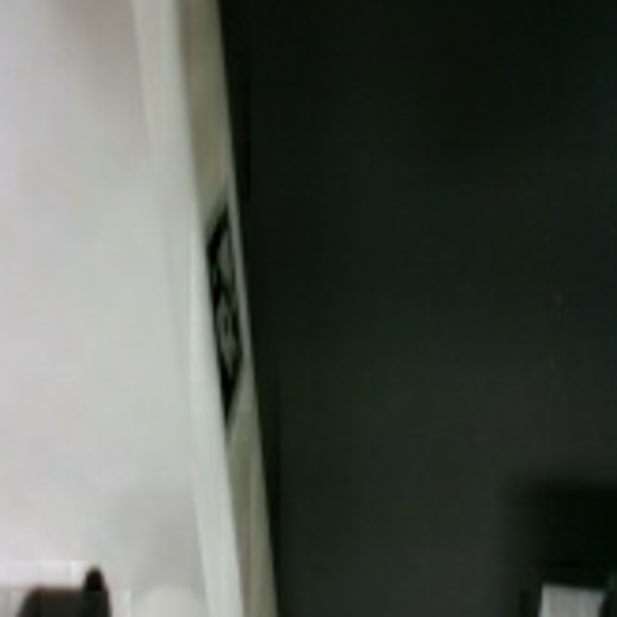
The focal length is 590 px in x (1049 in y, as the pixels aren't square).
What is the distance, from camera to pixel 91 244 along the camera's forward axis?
0.128m

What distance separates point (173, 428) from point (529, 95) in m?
0.087

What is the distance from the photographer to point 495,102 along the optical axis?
121mm

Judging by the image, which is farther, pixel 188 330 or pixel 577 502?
pixel 577 502

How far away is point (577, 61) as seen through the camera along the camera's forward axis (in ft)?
0.388

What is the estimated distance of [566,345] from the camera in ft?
0.428

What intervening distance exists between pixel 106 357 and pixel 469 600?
92mm

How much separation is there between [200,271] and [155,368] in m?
0.040

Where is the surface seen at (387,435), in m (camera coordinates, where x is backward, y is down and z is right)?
(-0.136, 0.017, 0.018)

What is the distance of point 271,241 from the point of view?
128 millimetres

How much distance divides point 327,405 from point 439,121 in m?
0.043

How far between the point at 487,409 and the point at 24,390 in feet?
0.346

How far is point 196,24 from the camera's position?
0.105 meters

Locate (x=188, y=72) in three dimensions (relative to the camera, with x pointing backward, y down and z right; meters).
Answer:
(-0.098, -0.022, -0.020)

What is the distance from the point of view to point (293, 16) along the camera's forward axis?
11.9 centimetres

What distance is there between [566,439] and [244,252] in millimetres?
77

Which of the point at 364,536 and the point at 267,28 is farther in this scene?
the point at 364,536

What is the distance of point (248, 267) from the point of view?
0.424 feet

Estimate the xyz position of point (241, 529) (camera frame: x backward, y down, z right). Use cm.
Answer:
(-11.6, 2.4, -1.3)

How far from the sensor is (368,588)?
14.5 centimetres
